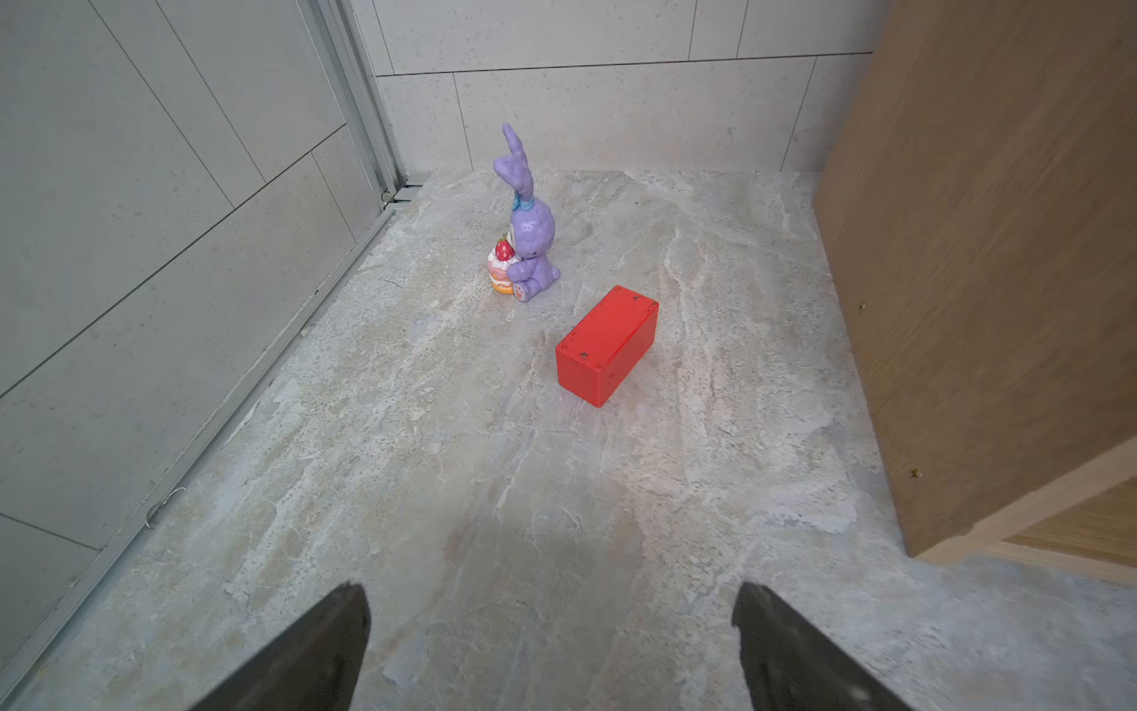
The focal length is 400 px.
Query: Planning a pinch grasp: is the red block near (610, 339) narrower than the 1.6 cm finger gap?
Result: no
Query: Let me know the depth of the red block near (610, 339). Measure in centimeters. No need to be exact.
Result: 20 cm
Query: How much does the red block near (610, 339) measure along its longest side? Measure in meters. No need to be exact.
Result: 0.06 m
